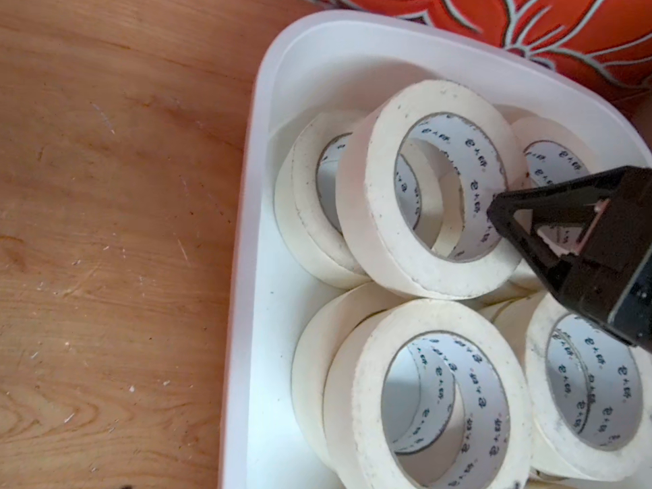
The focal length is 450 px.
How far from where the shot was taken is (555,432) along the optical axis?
0.263 meters

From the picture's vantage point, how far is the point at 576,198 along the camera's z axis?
0.826 feet

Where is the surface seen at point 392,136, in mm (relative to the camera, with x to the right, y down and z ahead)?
(37, -57, 259)

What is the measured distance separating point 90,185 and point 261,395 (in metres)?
0.159

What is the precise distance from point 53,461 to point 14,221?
4.90 inches

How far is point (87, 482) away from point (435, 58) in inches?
12.50

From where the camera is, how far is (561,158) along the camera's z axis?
34.5 cm

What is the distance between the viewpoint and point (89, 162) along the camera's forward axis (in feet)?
0.907

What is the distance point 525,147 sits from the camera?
0.329 metres

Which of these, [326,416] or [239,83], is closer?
[326,416]

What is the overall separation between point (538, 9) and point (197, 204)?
36.9 centimetres

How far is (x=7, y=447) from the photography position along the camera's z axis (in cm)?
21.7

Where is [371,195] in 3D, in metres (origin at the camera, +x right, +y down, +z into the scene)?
(0.024, -0.024, 0.247)

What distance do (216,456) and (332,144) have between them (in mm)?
200

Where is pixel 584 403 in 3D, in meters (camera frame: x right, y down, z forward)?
(0.182, 0.105, 0.327)

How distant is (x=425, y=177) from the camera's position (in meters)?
0.324

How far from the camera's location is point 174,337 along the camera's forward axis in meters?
0.264

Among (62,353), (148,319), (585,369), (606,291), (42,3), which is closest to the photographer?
(606,291)

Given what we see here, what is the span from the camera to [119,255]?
0.873ft

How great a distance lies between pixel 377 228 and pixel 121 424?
0.171m

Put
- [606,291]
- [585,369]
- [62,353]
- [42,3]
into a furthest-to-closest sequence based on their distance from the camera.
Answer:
1. [585,369]
2. [42,3]
3. [62,353]
4. [606,291]

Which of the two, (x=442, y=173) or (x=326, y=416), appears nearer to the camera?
(x=326, y=416)

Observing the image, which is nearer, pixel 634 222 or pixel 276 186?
pixel 634 222
